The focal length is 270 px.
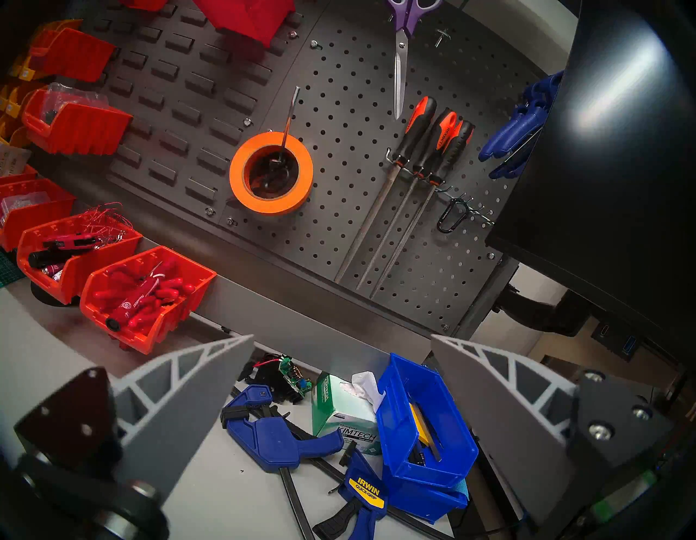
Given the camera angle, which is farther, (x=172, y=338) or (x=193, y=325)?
(x=193, y=325)

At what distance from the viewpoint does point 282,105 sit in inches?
14.95

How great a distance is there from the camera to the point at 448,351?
9.4 cm

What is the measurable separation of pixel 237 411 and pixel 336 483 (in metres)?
0.18

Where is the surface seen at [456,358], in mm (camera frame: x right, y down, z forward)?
(40, 31, 89)

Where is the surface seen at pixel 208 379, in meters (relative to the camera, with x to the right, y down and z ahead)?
(-0.043, 0.036, 0.080)

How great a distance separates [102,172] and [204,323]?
344 millimetres

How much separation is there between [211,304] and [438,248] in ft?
1.28

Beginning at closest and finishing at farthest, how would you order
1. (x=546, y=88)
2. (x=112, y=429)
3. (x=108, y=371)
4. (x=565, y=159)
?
(x=112, y=429) → (x=565, y=159) → (x=546, y=88) → (x=108, y=371)

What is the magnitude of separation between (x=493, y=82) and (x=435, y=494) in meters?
0.62

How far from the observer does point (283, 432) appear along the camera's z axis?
34.9 centimetres

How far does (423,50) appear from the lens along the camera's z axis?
1.188 feet

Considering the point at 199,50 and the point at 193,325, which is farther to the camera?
the point at 193,325

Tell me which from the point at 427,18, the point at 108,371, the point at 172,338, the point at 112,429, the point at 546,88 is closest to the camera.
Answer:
the point at 112,429

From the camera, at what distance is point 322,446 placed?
1.164 feet

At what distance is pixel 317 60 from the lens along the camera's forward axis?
36.4 cm

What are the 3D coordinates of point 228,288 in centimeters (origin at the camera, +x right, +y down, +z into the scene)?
(-18.3, 3.2, 41.4)

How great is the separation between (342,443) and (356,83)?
538mm

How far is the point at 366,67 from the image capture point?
36.8 centimetres

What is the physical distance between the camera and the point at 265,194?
0.38 m

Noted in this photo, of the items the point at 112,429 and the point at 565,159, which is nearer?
the point at 112,429

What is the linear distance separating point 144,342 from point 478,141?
0.54 meters

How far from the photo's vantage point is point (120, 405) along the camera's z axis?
0.05m
